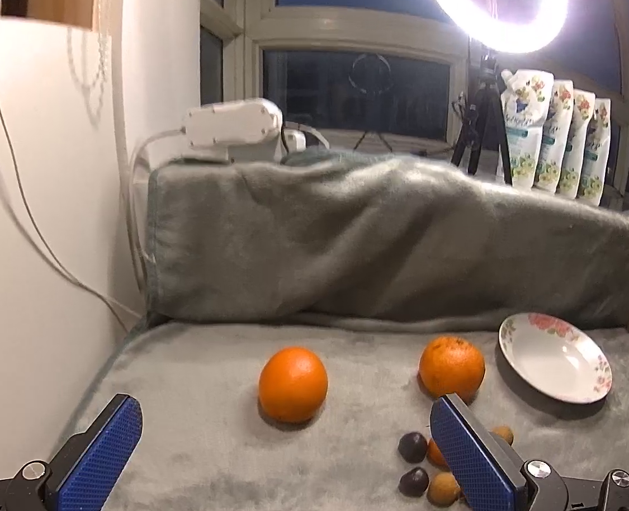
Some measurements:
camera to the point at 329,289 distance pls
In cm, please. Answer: About 41.2 cm from the camera.
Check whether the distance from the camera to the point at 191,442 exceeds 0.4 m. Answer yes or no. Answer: no
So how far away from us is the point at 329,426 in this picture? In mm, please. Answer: I'd say 287 mm.
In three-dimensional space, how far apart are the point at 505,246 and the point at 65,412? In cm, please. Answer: Around 54.0 cm.
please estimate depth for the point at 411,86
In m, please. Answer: Looks like 1.039 m.
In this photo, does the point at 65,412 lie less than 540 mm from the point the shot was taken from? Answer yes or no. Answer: yes
